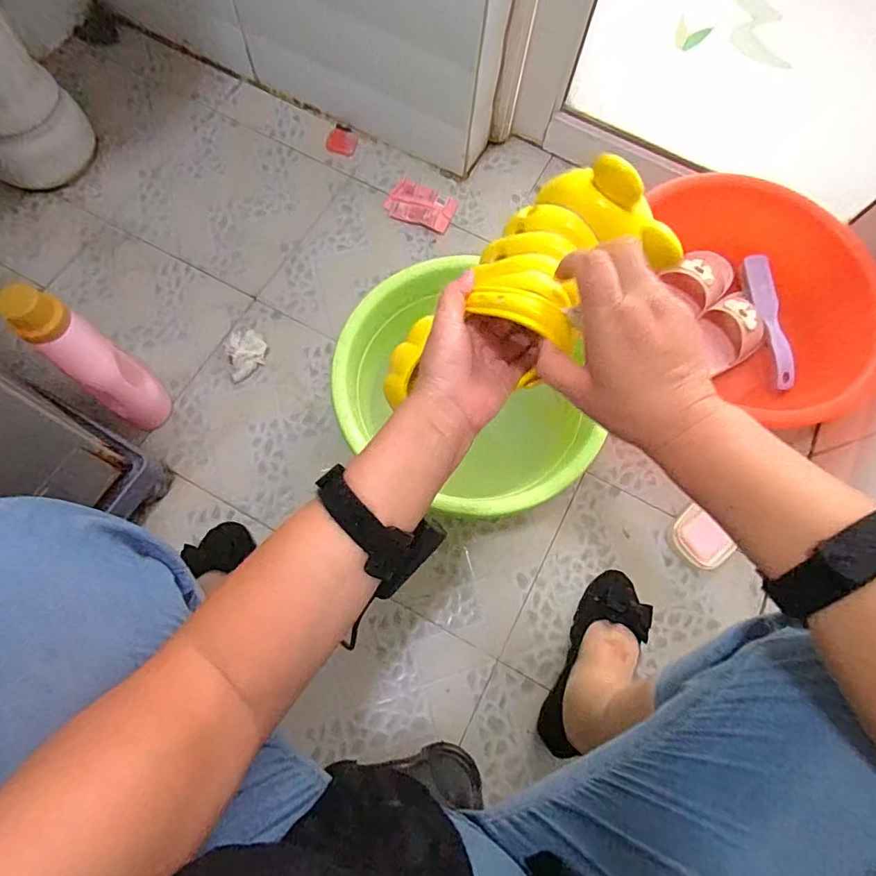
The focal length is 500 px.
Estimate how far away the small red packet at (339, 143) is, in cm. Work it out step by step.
Edges: (328, 136), (357, 146)
Actual size: about 5.9 cm
Size in pixels = sqrt((357 - 328)^2 + (146 - 136)^2) = 31 px
Depth = focal length * actual size / size in pixels = 500 * 5.9 / 31 = 95.2 cm
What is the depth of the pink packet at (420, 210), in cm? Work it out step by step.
Edges: (388, 194), (452, 219)
Actual size: about 12.4 cm
Size in pixels = sqrt((452 - 388)^2 + (219 - 194)^2) = 69 px
Depth = focal length * actual size / size in pixels = 500 * 12.4 / 69 = 89.9 cm
